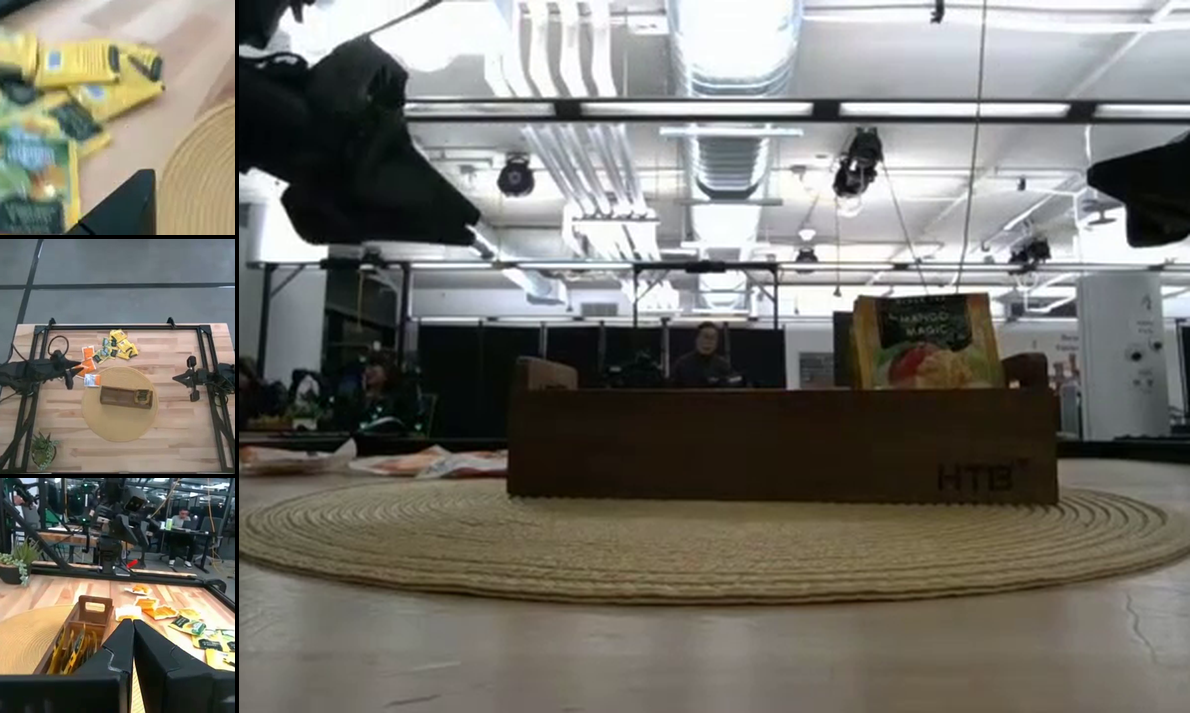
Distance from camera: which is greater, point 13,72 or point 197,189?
point 13,72
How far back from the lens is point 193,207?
30.3 cm
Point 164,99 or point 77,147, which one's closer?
point 77,147
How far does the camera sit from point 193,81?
41.2 cm
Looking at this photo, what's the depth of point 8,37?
42.0 cm
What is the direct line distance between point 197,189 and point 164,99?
10.3 cm
